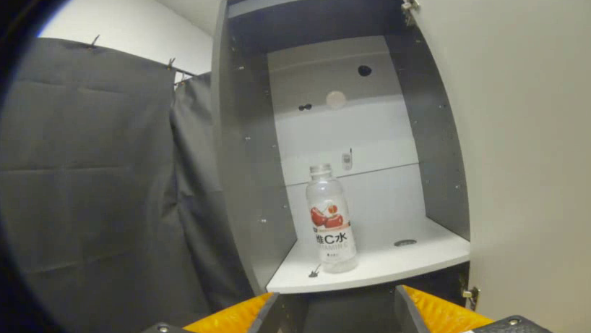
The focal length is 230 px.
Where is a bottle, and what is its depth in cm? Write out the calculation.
Location: (326, 202)
Edge pixels: (312, 222), (349, 214)
Apparent size = sqrt((349 - 312)^2 + (222 - 214)^2) = 38 px
Physical size ≈ 6.2 cm
Distance from the camera = focal length * physical size / apparent size = 230 * 6.2 / 38 = 37.5 cm
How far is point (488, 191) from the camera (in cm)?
26.2
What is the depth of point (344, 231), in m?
0.375
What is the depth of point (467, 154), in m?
0.304
